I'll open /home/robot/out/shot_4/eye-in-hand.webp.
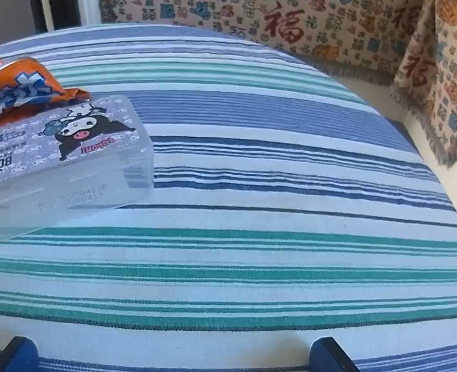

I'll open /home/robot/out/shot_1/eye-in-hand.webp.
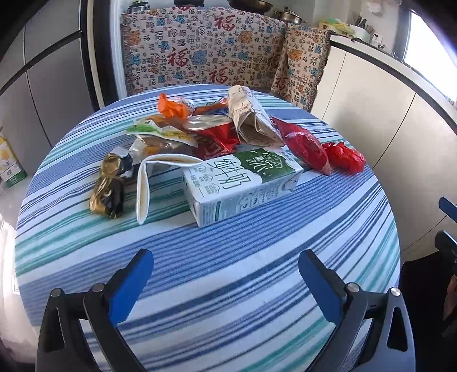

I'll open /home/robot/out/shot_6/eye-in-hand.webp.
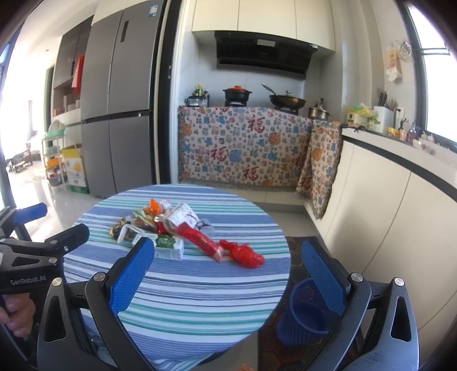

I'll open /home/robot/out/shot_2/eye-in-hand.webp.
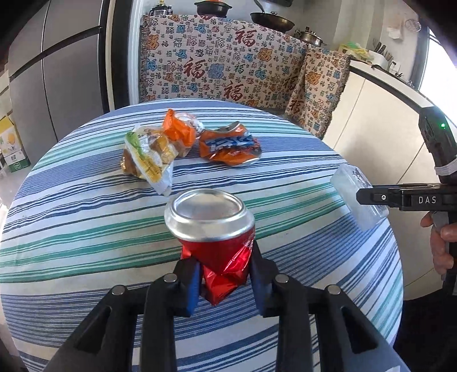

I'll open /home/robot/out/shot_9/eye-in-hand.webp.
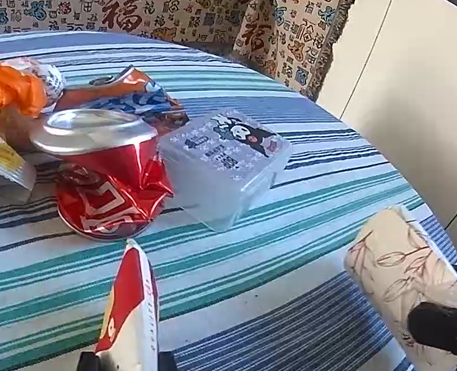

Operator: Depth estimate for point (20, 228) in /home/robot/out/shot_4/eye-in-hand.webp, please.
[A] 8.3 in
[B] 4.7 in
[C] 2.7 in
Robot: [B] 4.7 in
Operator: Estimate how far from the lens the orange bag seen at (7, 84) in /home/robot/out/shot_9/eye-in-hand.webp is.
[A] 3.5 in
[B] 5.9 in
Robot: [B] 5.9 in
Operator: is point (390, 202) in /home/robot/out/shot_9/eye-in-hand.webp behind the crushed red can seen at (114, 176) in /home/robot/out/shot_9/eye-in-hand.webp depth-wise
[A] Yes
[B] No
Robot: [A] Yes
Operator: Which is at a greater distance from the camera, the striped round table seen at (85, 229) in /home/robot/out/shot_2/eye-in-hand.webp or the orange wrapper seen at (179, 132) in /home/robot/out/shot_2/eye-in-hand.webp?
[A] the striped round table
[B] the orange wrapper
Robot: [B] the orange wrapper
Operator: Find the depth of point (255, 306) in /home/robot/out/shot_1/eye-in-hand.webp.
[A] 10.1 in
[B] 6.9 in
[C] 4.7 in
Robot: [C] 4.7 in
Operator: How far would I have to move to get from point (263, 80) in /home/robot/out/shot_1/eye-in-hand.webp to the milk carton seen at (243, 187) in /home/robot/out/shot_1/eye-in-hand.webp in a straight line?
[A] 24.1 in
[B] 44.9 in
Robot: [B] 44.9 in
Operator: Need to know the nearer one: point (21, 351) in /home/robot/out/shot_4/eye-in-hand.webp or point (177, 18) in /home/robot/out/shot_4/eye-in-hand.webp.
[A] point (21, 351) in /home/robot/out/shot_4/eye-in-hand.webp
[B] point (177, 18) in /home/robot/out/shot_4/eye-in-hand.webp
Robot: [A] point (21, 351) in /home/robot/out/shot_4/eye-in-hand.webp
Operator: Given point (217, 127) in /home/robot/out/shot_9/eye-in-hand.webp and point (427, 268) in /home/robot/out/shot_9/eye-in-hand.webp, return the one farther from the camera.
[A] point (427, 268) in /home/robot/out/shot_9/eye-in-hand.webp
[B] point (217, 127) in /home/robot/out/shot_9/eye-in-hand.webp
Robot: [B] point (217, 127) in /home/robot/out/shot_9/eye-in-hand.webp
